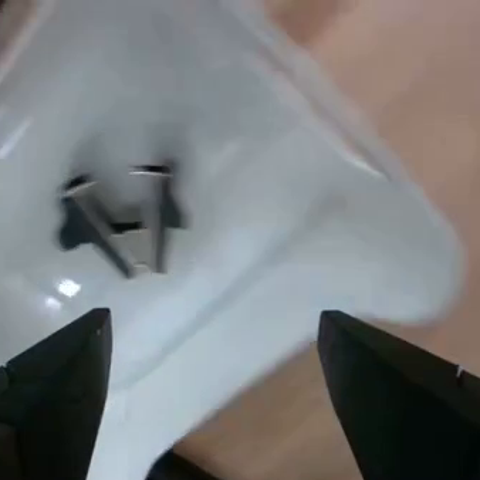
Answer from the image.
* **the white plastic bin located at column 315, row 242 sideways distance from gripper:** 5.5 cm right.
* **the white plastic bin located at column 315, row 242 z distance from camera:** 21.5 cm.
